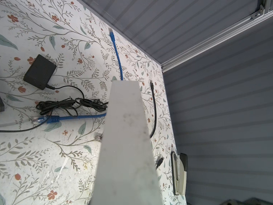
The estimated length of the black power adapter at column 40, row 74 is 5.3 centimeters.
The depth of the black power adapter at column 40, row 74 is 22.0 centimeters.
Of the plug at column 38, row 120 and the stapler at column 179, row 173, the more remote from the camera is the stapler.
